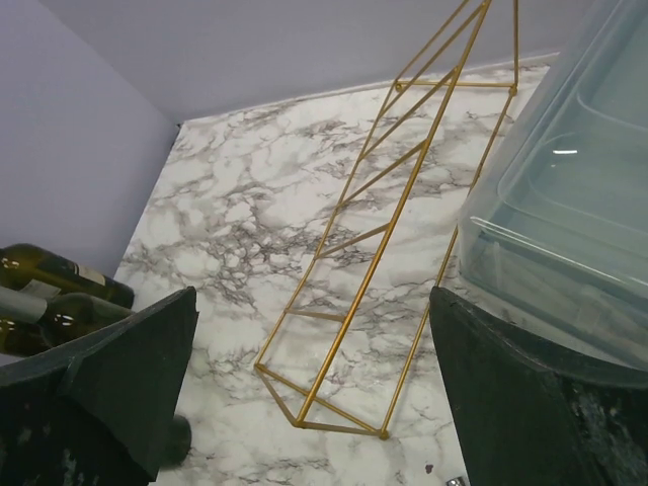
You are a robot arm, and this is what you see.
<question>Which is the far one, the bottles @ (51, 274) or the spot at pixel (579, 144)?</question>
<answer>Looks like the bottles @ (51, 274).</answer>
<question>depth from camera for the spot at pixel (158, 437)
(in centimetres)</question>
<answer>About 11.4 centimetres.</answer>
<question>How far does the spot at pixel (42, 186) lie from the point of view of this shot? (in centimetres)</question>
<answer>70.8 centimetres from the camera.</answer>
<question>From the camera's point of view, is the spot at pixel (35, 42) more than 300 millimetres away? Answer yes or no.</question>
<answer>Yes.</answer>
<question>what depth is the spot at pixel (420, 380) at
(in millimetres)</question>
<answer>The camera is 459 millimetres from the spot at pixel (420, 380).</answer>
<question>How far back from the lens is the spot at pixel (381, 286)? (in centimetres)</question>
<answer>The camera is 53.2 centimetres from the spot at pixel (381, 286).</answer>
